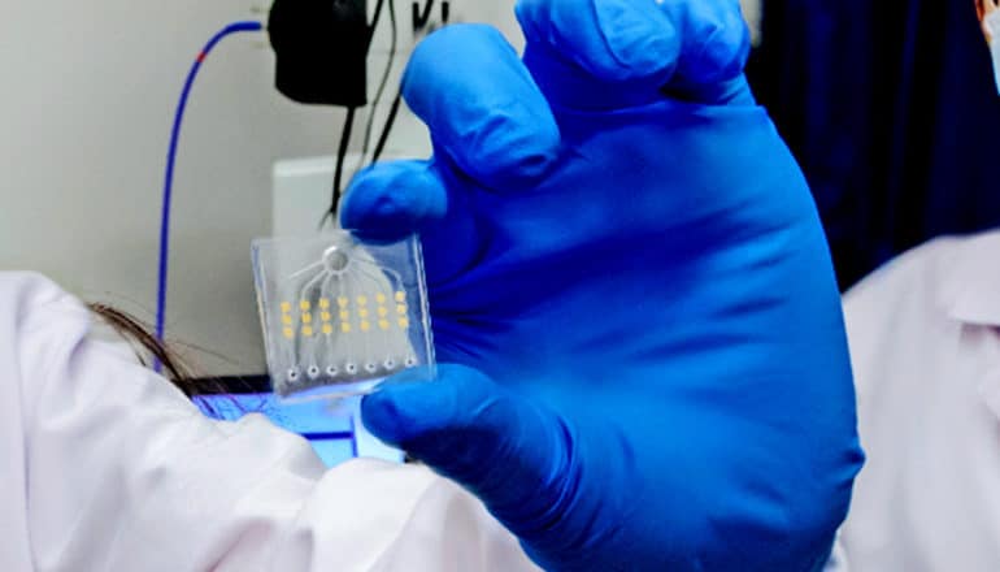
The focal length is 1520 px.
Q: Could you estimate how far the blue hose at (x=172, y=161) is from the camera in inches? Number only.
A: 47.2
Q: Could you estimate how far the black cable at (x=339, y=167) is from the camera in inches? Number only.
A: 44.1
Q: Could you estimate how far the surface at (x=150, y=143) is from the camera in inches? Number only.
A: 47.0
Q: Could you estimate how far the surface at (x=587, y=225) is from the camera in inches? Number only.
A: 28.7
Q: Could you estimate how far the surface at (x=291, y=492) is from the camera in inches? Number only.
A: 27.9
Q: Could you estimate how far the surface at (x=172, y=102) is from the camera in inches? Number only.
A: 46.8
